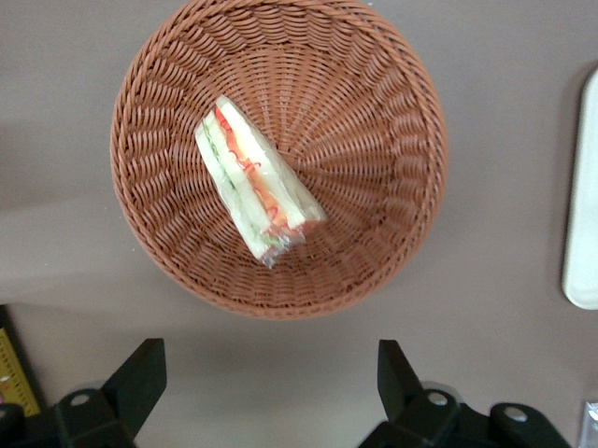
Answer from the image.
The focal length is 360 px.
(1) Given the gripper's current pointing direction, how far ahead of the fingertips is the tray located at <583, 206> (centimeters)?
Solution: About 22.0 cm.
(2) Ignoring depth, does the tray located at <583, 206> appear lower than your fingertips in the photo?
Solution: No.
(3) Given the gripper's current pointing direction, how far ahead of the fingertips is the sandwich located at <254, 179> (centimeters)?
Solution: About 12.3 cm.
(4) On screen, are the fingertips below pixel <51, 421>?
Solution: No.
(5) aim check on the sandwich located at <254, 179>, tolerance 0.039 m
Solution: No.
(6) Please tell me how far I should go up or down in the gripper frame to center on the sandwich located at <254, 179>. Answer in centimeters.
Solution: 7.0 cm up.
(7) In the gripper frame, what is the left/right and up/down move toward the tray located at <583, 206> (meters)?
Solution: 0.308 m right, 0.039 m up.
